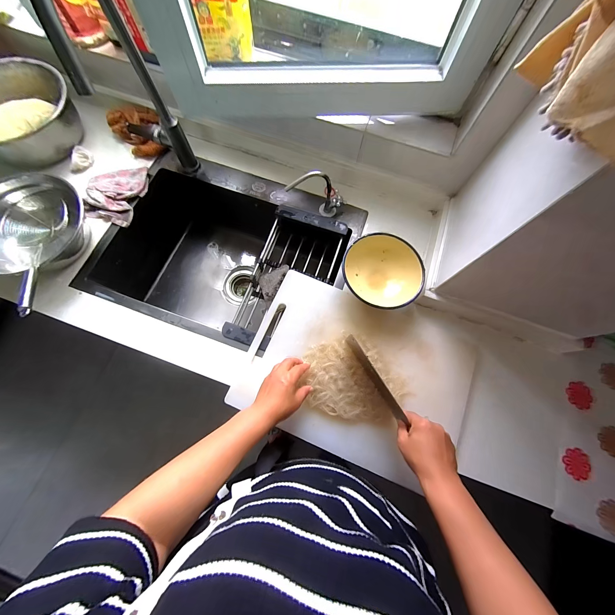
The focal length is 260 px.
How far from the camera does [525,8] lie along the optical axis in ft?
1.318

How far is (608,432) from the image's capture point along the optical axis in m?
0.505

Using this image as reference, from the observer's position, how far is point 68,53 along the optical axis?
0.322 meters

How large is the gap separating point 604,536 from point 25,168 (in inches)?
55.87

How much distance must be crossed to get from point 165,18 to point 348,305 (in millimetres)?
548

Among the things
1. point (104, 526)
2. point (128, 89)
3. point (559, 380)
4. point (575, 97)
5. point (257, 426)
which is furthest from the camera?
point (128, 89)

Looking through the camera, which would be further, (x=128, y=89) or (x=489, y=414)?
(x=128, y=89)

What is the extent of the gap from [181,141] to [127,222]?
0.223m

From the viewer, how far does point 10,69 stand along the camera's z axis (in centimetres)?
61.4

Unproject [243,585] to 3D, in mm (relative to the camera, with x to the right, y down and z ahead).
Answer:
(-44, 192, 179)

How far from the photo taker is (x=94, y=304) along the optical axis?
56.1cm

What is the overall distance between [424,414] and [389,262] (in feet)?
1.055

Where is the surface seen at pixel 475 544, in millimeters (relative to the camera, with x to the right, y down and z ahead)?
(195, 276, 301)

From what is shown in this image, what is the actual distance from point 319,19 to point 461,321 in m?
0.714

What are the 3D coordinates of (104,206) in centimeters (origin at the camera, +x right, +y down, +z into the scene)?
(-45.2, -22.5, 57.6)

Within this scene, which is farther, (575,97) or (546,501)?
(546,501)

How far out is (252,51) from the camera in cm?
53.8

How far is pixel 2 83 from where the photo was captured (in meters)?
0.619

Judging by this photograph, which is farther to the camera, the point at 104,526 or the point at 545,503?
the point at 545,503

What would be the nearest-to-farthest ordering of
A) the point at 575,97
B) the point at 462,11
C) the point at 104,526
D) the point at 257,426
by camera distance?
the point at 575,97, the point at 104,526, the point at 257,426, the point at 462,11

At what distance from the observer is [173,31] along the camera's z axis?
15.72 inches

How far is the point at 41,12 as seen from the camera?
29.8cm

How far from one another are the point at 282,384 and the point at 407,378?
25.9 centimetres
